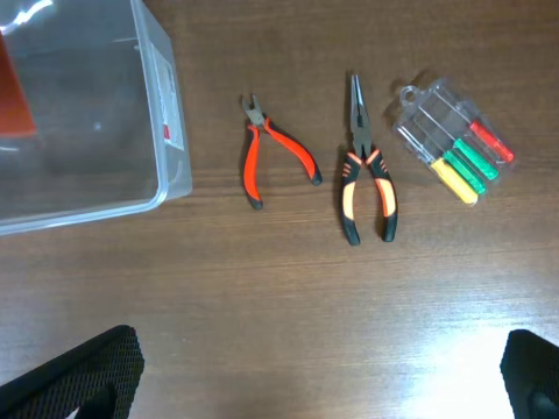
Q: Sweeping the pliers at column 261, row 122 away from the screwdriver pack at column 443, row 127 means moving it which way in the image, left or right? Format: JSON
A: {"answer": "left"}
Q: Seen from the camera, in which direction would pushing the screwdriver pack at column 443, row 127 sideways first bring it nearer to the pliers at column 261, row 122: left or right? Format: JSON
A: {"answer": "left"}
